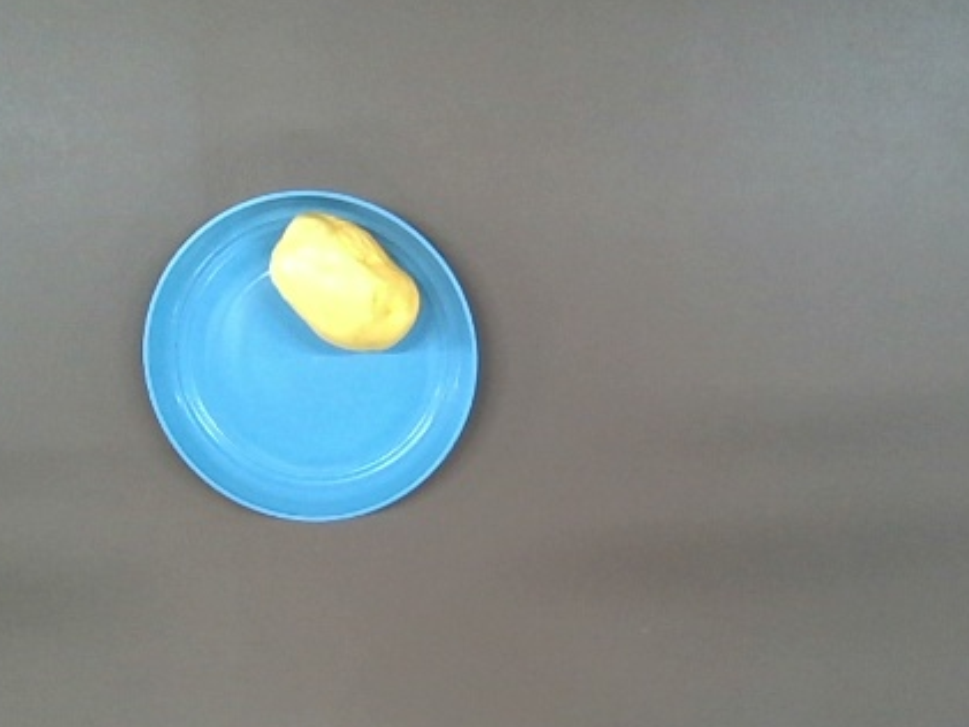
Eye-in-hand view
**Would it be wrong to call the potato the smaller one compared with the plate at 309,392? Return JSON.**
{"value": "no"}

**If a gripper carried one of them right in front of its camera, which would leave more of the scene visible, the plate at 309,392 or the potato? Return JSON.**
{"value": "the potato"}

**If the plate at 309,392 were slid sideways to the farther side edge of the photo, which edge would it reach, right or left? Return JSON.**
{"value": "right"}

